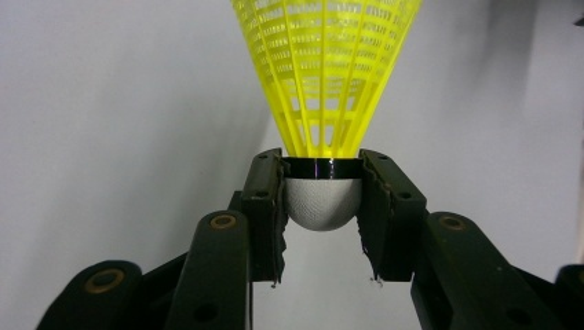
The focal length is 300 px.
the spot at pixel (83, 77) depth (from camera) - 18.6 cm
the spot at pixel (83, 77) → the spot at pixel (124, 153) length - 5.6 cm
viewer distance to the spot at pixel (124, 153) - 18.1 cm
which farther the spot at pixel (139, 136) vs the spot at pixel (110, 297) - The spot at pixel (139, 136)
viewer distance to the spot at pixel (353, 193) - 8.4 cm
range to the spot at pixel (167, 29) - 19.9 cm
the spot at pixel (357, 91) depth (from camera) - 7.3 cm
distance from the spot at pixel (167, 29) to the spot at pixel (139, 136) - 7.5 cm
